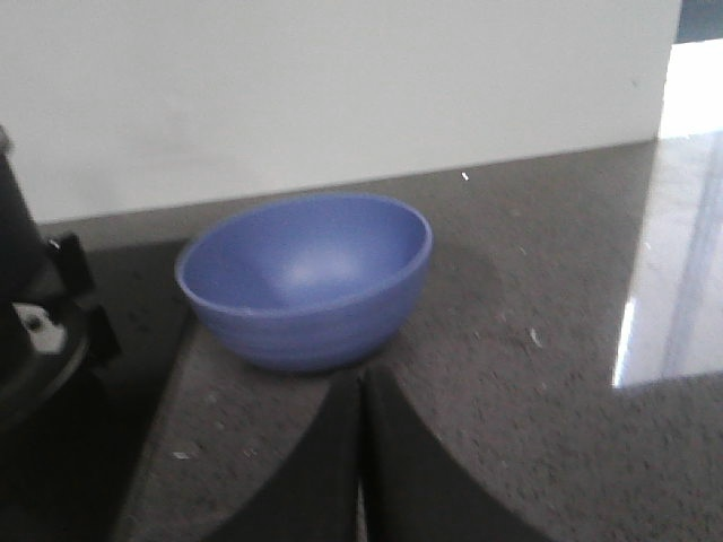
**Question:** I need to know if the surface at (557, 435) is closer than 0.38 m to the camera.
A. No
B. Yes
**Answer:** B

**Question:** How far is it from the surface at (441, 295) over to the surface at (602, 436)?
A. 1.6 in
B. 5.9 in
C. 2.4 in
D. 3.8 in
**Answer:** B

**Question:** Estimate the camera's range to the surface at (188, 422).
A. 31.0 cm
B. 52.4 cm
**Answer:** A

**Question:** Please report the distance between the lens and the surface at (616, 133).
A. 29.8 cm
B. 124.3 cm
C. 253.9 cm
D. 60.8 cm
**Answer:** D

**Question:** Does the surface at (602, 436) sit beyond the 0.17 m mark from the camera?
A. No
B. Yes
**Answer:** B

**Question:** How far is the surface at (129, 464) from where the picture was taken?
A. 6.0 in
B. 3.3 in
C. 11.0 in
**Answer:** C

